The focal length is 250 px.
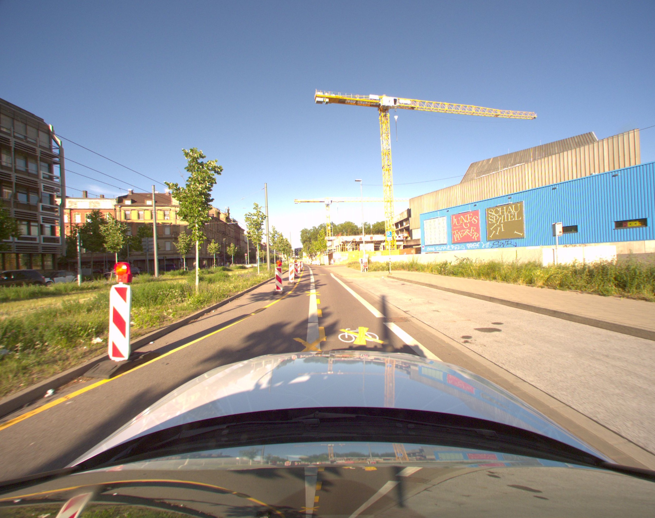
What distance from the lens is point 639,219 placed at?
860 inches

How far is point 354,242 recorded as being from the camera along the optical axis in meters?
72.5

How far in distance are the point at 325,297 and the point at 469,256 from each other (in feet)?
31.3

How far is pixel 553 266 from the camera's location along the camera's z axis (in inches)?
349

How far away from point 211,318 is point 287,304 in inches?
101

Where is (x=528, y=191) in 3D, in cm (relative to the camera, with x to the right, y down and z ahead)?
(2323, -772, 2899)

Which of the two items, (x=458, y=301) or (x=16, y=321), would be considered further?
(x=458, y=301)

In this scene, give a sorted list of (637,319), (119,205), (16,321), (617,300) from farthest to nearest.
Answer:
(119,205) > (617,300) > (16,321) > (637,319)

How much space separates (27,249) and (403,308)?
45151 millimetres

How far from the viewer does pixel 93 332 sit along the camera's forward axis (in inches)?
194

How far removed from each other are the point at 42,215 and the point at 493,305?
48271 millimetres

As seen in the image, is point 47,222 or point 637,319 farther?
point 47,222

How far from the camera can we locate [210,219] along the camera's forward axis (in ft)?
31.9

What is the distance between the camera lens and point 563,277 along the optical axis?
8.03 m

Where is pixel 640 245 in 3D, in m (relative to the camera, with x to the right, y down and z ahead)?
(27.30, -1.07, 21.69)

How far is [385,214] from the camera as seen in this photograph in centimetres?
7079

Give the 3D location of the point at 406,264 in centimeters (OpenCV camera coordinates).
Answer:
(664, 58, 2191)

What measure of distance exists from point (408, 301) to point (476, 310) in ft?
7.18

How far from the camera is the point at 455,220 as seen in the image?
3718 cm

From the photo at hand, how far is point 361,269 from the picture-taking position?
23.9 m

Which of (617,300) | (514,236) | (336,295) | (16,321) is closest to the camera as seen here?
(16,321)

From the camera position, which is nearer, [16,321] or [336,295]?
[16,321]

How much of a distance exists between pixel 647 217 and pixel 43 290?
1712 inches
